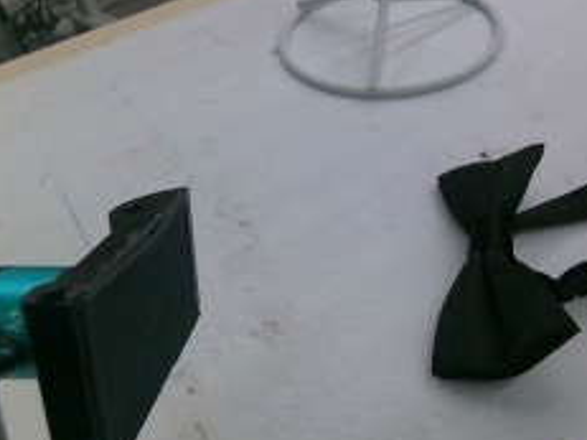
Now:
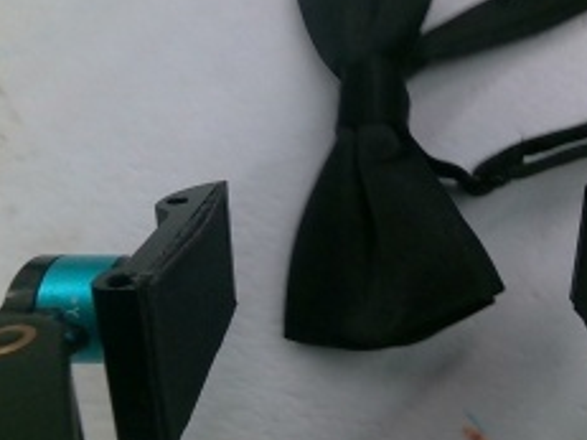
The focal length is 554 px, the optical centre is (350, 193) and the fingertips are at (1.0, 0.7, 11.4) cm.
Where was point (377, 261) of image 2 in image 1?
[498, 324]
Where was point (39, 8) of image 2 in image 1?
[278, 184]
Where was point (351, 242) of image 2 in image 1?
[480, 314]
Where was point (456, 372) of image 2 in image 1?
[549, 410]
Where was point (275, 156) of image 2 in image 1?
[424, 273]
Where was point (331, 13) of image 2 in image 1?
[464, 192]
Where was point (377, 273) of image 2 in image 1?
[497, 331]
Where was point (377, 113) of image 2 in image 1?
[495, 241]
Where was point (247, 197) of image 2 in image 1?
[406, 295]
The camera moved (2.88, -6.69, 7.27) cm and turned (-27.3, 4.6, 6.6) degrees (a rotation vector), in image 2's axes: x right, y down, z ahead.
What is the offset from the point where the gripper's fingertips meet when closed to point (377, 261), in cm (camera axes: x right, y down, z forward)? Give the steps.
In image 1: (498, 324)
Lens distortion: small
Corrected for the turn = (498, 324) rotated by (27.3, -4.6, -6.6) degrees = (450, 40)
Shift in y = 40 - 261 = -221 px
Pixels from centre = 40 - 193 = -153 px
Depth = (focal length * move down - pixels from centre * move ahead) / shift = (554 * (-6.69) - (-153) * 7.27) / (-221) = (-3706.26 - (-1112.31)) / (-221) = -2593.95 / (-221) = 11.7 cm
Right of the camera = (x - centre x) * depth / focal length = (377 - 350) * 11.7 / 554 = 0.6 cm
Down from the camera = (y - centre y) * depth / focal length = (261 - 193) * 11.7 / 554 = 1.4 cm
From the fingertips = (right, down, depth) - fingertips = (0.6, 1.4, 11.7) - (1.0, 0.7, 11.4) = (-0.4, 0.7, 0.3) cm
Between the fingers? yes
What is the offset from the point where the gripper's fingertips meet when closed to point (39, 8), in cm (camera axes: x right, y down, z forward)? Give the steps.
In image 1: (278, 184)
Lens distortion: small
Corrected for the turn = (278, 184) rotated by (27.3, -4.6, -6.6) degrees = (201, -93)
Shift in x = 201 - 39 = 162 px
Pixels from centre = 201 - 350 = -149 px
Depth = (focal length * move right - pixels from centre * move ahead) / shift = (554 * 2.88 - (-149) * 7.27) / 162 = (1595.52 - (-1083.23)) / 162 = 2678.75 / 162 = 16.5 cm
Right of the camera ≈ -9.4 cm
Down from the camera ≈ -5.6 cm
From the fingertips = (right, down, depth) - fingertips = (-9.4, -5.6, 16.5) - (1.0, 0.7, 11.4) = (-10.4, -6.3, 5.1) cm
Between the fingers? no
